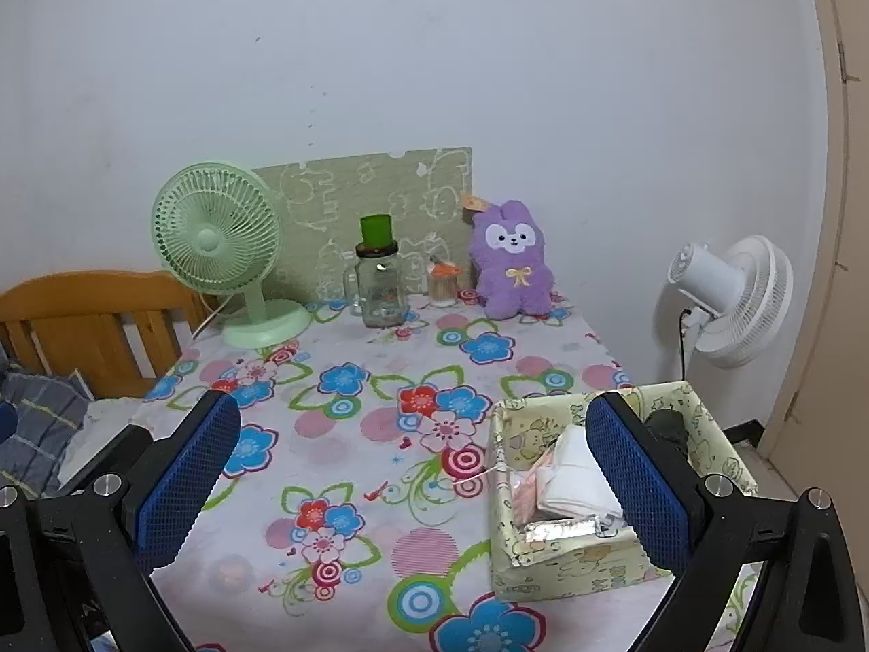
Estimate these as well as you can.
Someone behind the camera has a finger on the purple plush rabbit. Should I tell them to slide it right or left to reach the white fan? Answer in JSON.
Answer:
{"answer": "right"}
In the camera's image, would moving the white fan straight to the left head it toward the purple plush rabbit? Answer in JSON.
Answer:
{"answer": "yes"}
